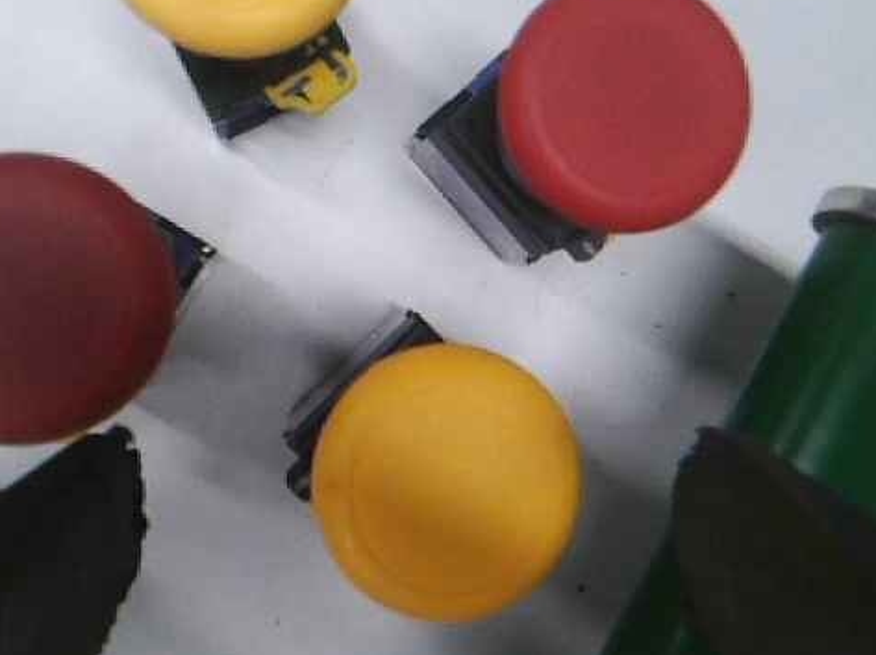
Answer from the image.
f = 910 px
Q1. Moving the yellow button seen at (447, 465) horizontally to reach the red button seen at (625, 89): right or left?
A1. Right.

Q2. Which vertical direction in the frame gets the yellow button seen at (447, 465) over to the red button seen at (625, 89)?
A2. Up.

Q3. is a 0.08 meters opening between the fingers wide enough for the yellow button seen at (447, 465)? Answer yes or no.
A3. Yes.

